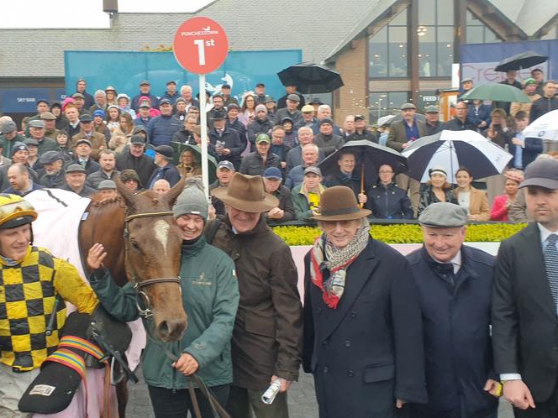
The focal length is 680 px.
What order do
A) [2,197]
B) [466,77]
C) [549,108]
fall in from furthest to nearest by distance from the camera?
[466,77] → [549,108] → [2,197]

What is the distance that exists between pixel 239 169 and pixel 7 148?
3.57 metres

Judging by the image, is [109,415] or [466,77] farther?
[466,77]

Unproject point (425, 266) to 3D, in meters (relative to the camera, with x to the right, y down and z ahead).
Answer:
(0.87, 0.34, 4.14)

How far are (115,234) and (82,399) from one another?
1026mm

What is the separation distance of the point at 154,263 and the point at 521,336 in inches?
84.0

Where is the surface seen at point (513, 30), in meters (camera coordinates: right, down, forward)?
(10.55, -8.06, 31.78)

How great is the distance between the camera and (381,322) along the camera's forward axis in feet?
13.1

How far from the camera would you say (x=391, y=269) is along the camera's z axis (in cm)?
398

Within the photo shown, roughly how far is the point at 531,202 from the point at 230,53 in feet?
50.8

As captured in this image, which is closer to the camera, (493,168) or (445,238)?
(445,238)

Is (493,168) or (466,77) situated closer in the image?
(493,168)

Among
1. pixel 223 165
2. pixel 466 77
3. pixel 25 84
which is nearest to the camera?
pixel 223 165

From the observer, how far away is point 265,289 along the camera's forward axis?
427 centimetres

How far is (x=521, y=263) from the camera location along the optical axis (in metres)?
4.01

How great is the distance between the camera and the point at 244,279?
4.28 metres

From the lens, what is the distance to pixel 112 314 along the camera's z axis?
392 cm

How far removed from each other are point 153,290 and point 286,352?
0.95m

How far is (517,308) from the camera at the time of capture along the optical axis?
4.03 metres

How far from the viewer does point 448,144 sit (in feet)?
29.1

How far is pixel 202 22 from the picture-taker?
23.5ft

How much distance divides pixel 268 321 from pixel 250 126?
8.36 metres

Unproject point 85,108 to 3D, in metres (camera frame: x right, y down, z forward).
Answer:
(-4.25, -2.21, 14.63)
